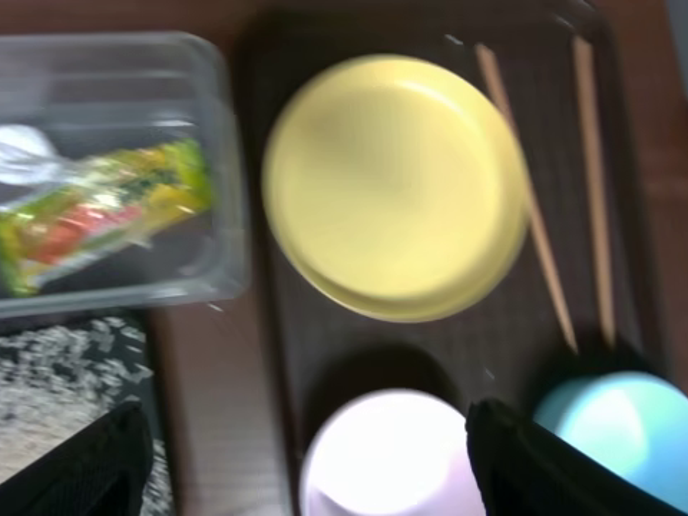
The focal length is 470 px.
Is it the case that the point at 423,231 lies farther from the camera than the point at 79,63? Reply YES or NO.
YES
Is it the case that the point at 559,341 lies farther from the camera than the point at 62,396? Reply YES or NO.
YES
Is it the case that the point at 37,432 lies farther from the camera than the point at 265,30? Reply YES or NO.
NO
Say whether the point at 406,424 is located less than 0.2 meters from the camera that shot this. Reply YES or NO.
NO
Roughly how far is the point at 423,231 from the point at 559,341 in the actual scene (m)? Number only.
0.133
